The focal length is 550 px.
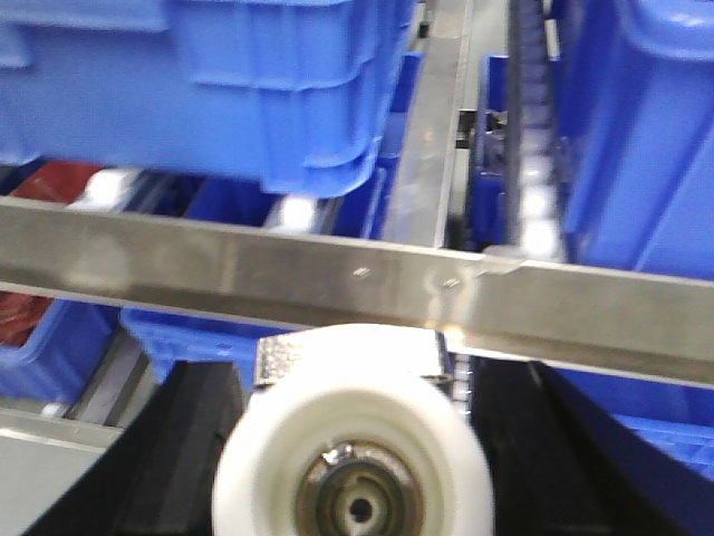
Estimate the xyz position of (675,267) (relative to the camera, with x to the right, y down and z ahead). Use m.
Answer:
(0.181, 0.009, 0.312)

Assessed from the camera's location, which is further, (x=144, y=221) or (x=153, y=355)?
(x=153, y=355)

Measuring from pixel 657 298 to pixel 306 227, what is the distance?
0.741ft

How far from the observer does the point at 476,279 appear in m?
0.337

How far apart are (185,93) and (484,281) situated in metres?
0.218

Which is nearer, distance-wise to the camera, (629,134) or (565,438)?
(565,438)

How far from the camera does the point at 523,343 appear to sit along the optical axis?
0.362 meters

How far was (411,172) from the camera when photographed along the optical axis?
411 mm

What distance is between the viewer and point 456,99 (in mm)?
482

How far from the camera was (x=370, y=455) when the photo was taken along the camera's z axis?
92 mm

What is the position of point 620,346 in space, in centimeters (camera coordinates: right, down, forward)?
(16.9, 6.1, 35.2)

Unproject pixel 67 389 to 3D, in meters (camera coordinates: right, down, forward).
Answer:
(-0.447, 0.214, 0.852)

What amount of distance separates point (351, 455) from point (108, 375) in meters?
0.896

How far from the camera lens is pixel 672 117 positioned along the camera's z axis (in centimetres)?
25.4

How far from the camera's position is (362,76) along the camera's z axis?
0.360m

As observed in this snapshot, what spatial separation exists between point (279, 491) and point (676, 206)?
0.271 metres

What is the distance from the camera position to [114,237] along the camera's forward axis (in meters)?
0.394

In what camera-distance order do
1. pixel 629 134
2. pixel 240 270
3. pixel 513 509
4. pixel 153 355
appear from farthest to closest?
pixel 153 355, pixel 240 270, pixel 629 134, pixel 513 509

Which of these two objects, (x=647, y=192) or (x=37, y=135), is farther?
(x=37, y=135)

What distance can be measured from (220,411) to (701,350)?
33.9 cm

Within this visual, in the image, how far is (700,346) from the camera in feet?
1.098

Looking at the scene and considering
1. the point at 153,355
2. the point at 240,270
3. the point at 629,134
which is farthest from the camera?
the point at 153,355

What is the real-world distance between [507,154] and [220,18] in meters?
0.262
